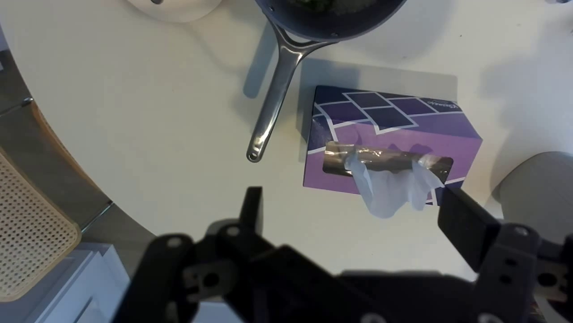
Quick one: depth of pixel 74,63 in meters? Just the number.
0.579
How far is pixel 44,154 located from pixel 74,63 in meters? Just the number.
1.549
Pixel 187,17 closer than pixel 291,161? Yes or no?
yes
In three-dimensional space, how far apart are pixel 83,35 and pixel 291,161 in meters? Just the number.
0.415
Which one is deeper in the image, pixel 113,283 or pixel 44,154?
pixel 113,283
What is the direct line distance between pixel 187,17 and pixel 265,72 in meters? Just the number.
0.143
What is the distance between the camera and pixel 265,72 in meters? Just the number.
0.542
